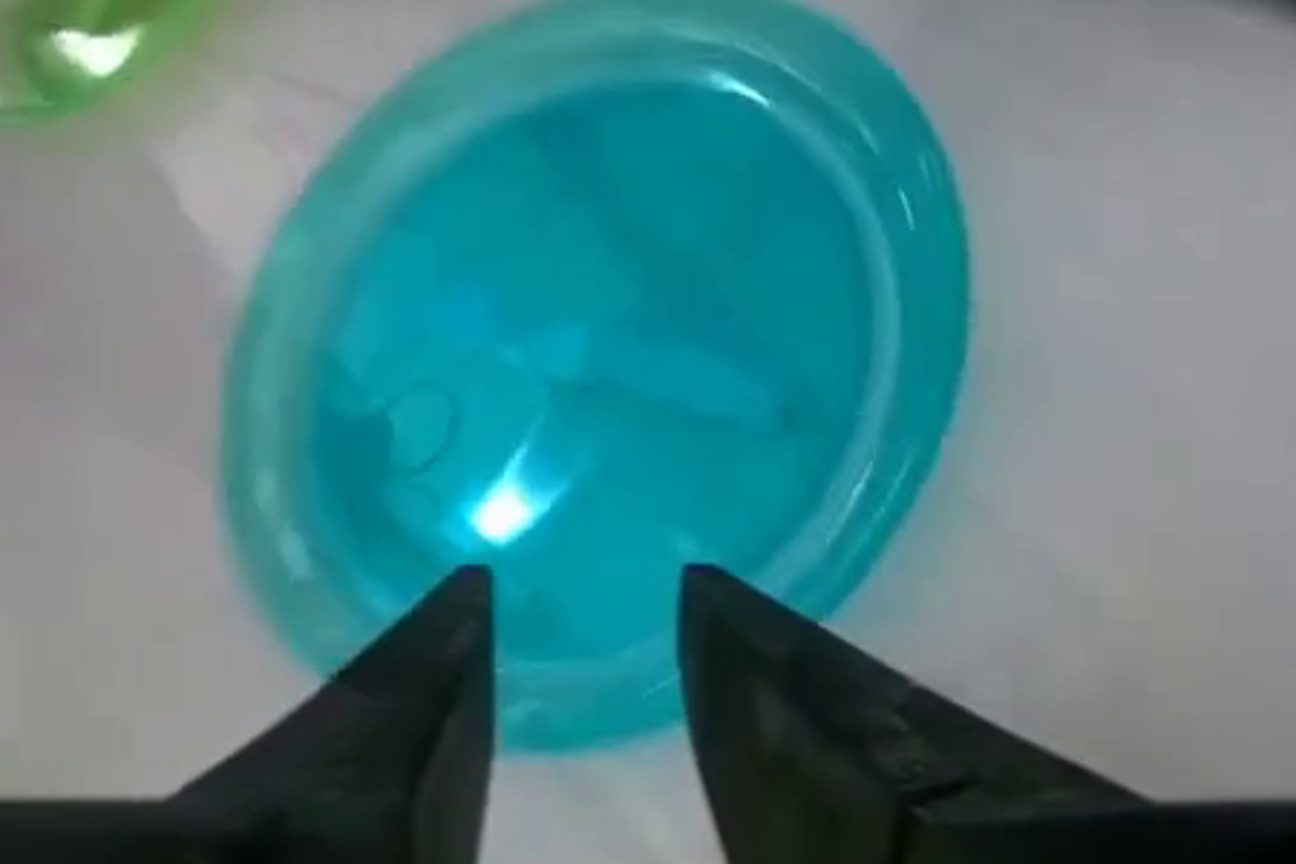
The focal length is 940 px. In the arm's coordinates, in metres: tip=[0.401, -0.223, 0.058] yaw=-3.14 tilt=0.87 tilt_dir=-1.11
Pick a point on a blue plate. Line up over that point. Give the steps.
Blue plate: pixel (597, 361)
Spot straight below the gripper: (739, 695)
Error right in the picture: about -0.021 m
Error up in the picture: about 0.067 m
Picture right, in the arm's axes = (cos(yaw), sin(yaw)) = (cos(-3.14), sin(-3.14)) = (-1.000, -0.002)
Picture up, in the arm's axes = (-sin(yaw), cos(yaw)) = (0.002, -1.000)
Move = error right * picture right + error up * picture up = -0.021 * (-1.000, -0.002) + 0.067 * (0.002, -1.000) = (0.021, -0.067) m
New position = tip + move = (0.401, -0.223) + (0.021, -0.067) = (0.422, -0.290) m
Length of the move = sqrt(0.021^2 + (-0.067)^2) = 0.070 m
Already lined up (within 0.02 m)? 0.070 >= 0.02, so no
